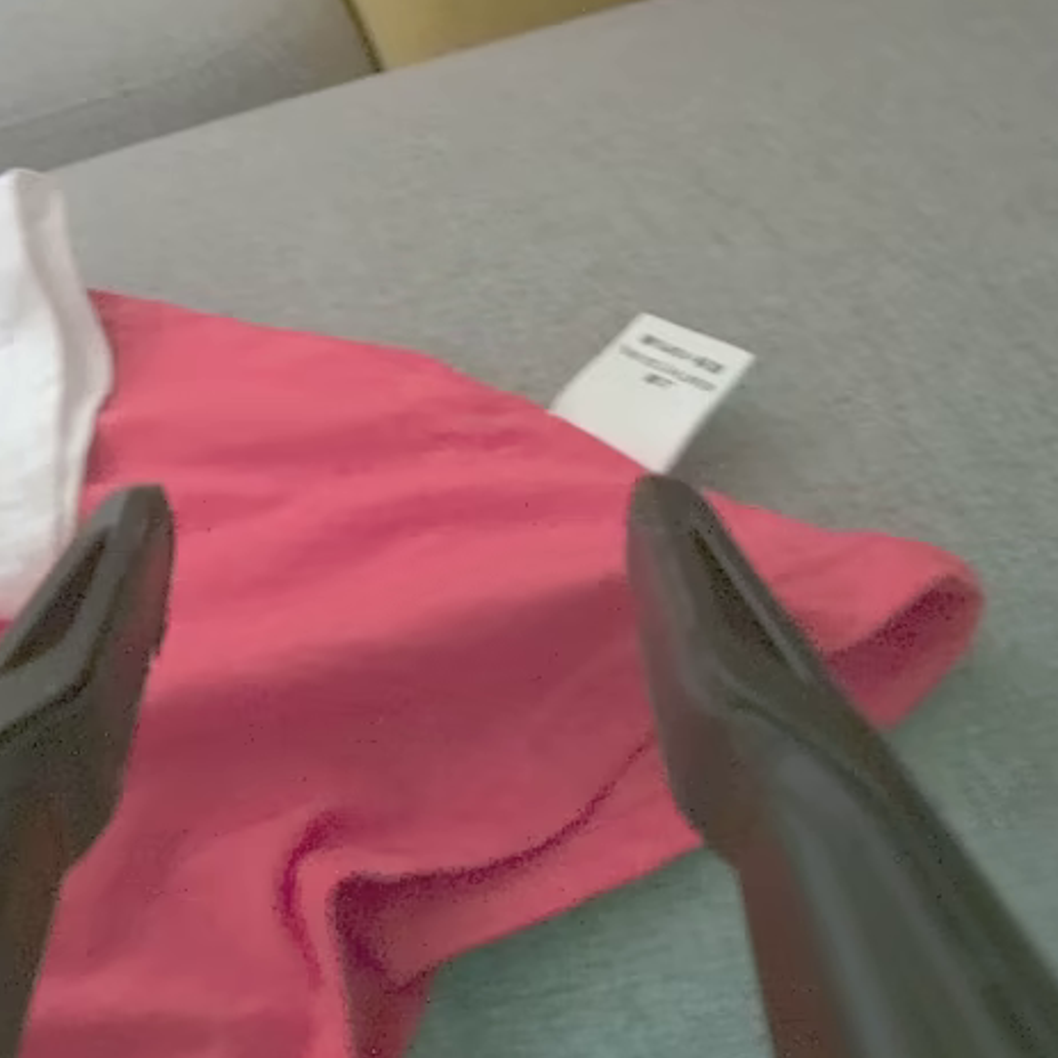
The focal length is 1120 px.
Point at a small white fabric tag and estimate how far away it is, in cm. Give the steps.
Pixel: (659, 378)
Endpoints: (608, 348), (702, 424)
Apparent span = √((702 − 608)² + (424 − 348)²) = 121 px
Real span ≈ 2.5 cm
Depth = focal length × real span ÷ apparent span = 1120 × 2.5 ÷ 121 = 23.1 cm
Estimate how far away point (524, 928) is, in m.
0.17
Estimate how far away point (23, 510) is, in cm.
22.7
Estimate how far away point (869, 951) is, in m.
0.07
